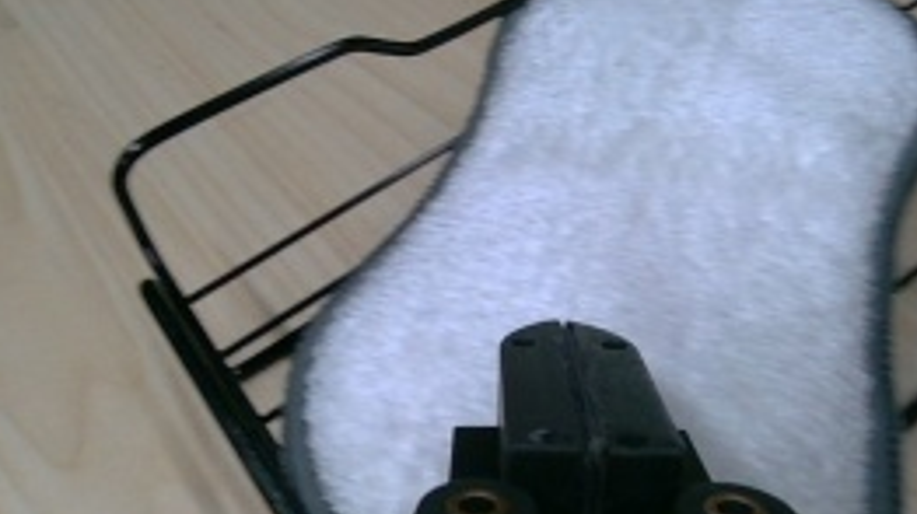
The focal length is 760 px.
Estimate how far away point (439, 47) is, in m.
0.25
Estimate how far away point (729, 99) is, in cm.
14.3
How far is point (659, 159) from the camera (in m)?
0.14
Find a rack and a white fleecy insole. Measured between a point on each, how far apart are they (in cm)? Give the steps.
Rack: at (232, 316), depth ≈ 19.4 cm
White fleecy insole: at (663, 201), depth ≈ 13.5 cm
Gap across the image ≈ 9.8 cm
Depth gap = 19.4 - 13.5 = 5.9 cm
Total distance = sqrt(gap across the image^2 + depth gap^2) = sqrt(9.8^2 + 5.9^2) = 11.4 cm
